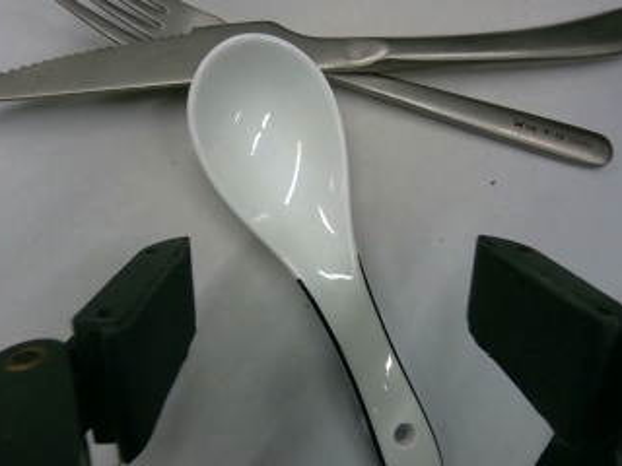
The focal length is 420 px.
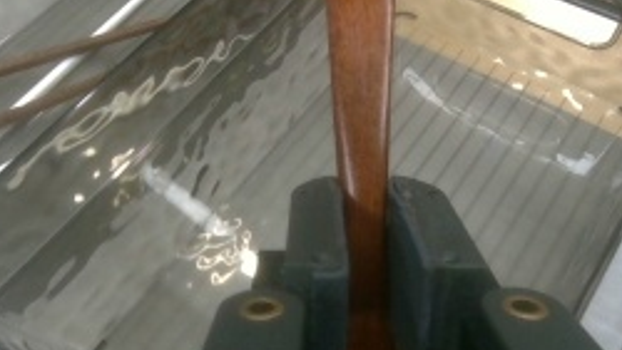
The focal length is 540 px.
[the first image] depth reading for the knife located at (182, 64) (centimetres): 12.4
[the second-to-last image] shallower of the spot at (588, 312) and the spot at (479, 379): spot at (588, 312)
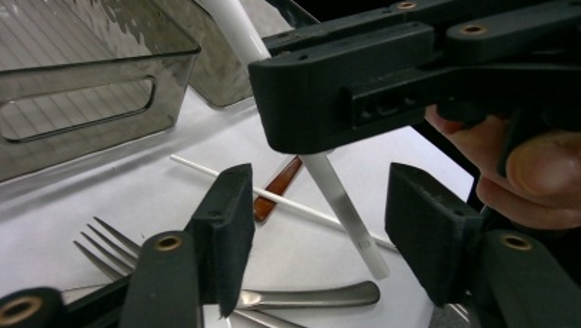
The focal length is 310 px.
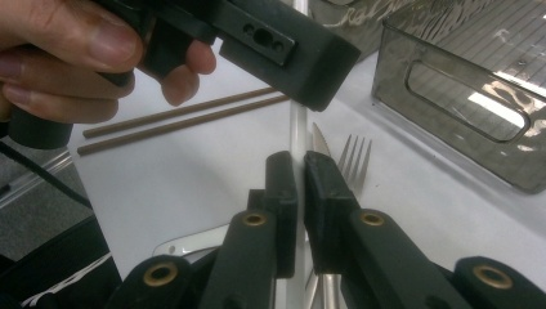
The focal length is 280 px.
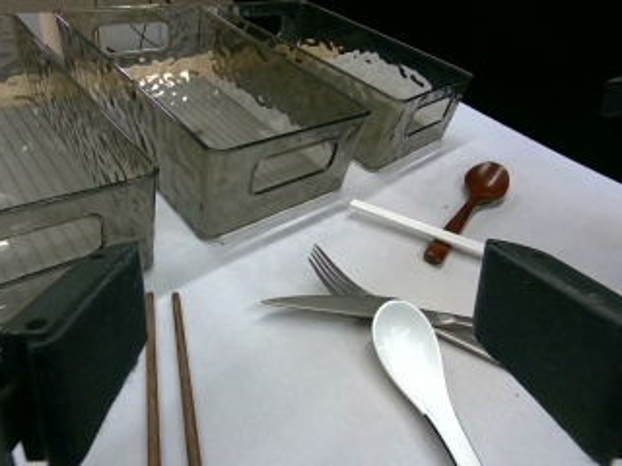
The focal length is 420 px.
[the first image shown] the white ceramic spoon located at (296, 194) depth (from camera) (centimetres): 12.2
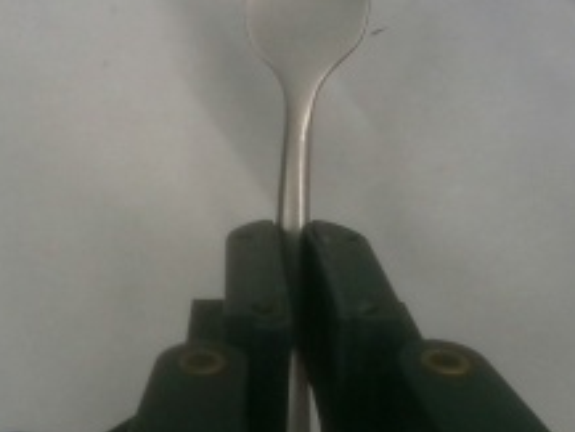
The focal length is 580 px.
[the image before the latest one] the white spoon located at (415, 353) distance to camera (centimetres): 25.5
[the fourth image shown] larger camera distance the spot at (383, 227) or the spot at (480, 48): spot at (480, 48)
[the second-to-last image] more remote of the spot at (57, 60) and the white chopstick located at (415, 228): white chopstick located at (415, 228)
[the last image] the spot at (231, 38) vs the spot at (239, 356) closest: spot at (239, 356)
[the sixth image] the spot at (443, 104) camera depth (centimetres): 14.6
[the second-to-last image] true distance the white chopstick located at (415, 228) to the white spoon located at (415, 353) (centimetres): 13.3
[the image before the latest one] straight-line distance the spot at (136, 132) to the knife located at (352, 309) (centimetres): 20.9
